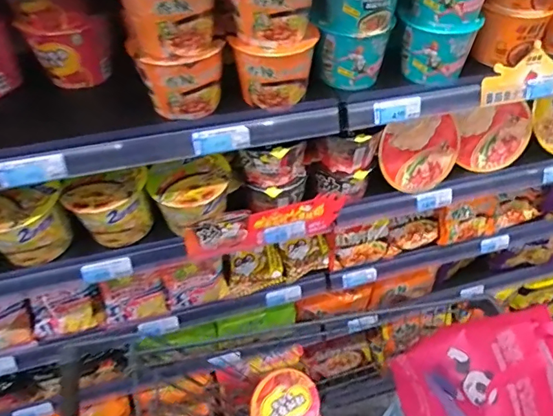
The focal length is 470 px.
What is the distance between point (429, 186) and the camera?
0.923 metres

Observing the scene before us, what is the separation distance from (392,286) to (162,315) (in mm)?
553

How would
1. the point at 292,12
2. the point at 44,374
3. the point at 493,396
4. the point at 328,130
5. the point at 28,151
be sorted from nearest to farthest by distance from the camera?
the point at 292,12, the point at 28,151, the point at 328,130, the point at 493,396, the point at 44,374

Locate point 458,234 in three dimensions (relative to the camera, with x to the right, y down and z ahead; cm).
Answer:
(43.6, 5.8, 108.4)

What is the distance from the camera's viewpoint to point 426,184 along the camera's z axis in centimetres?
92.1

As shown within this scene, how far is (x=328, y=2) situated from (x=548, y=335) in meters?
0.714

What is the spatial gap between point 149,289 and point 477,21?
778 millimetres

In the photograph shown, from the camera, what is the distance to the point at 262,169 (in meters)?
0.786

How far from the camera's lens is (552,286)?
4.663 ft

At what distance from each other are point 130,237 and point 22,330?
1.039 feet

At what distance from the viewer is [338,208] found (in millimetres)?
901

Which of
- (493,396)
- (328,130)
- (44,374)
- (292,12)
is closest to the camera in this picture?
(292,12)

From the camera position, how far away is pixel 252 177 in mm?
820

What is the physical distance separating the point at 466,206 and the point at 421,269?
8.41 inches

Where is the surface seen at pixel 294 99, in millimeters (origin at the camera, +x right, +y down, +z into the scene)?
(31, -169, 701)

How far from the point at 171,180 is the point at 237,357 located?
23.30 inches

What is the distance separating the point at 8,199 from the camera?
2.532 ft

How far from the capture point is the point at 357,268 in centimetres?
107.8

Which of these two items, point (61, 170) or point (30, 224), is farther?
point (30, 224)

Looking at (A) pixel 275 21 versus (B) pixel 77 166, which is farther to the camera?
(B) pixel 77 166

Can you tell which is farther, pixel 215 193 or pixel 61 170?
pixel 215 193

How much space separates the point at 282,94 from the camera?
686 mm

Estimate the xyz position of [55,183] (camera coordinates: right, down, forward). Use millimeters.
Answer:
(-360, -46, 803)
